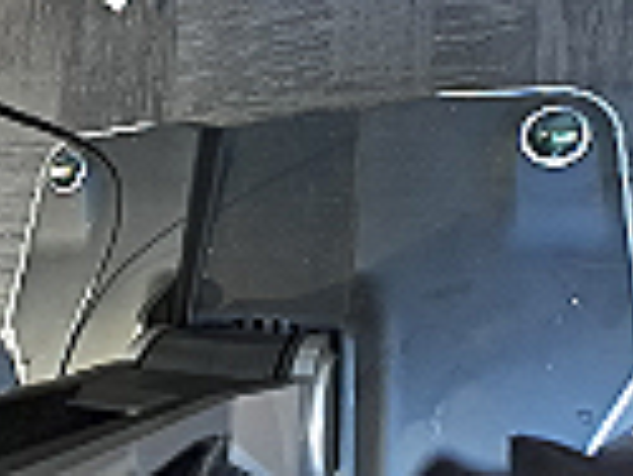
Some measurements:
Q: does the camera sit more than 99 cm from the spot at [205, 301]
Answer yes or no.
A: no
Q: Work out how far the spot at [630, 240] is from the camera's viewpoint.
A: 36.4 cm
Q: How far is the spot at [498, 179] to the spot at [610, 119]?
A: 10.4 cm
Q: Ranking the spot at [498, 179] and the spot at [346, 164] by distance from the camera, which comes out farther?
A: the spot at [346, 164]
